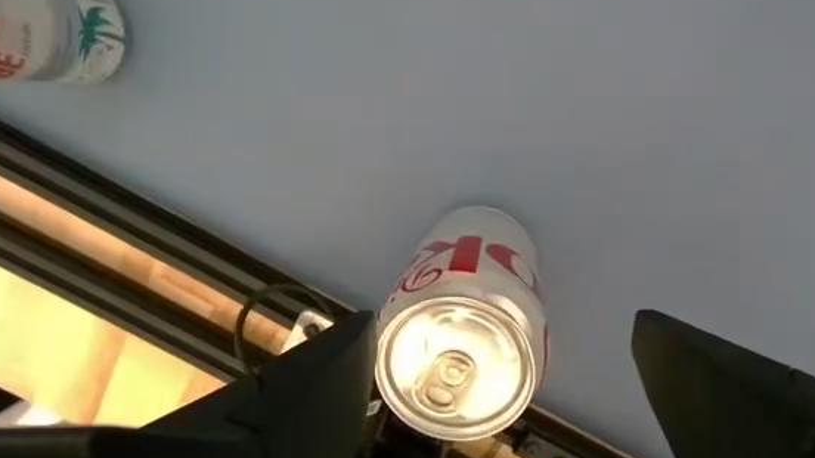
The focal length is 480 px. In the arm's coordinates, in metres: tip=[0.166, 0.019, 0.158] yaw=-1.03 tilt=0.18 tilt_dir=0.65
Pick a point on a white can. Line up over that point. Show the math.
White can: pixel (461, 322)
Spot straight below the gripper: (497, 290)
Error right in the picture: about -0.011 m
Error up in the picture: about -0.009 m
Picture right, in the arm's axes = (cos(yaw), sin(yaw)) = (cos(-1.03), sin(-1.03)) = (0.515, -0.857)
Picture up, in the arm's axes = (-sin(yaw), cos(yaw)) = (0.857, 0.515)
Move = error right * picture right + error up * picture up = -0.011 * (0.515, -0.857) + (-0.009) * (0.857, 0.515) = (-0.013, 0.005) m
Goal = tip + move = (0.166, 0.019) + (-0.013, 0.005) = (0.153, 0.024) m
Length of the move = sqrt((-0.013)^2 + 0.005^2) = 0.014 m
Lined up before the move (within 0.02 m)? 0.014 < 0.02, so yes
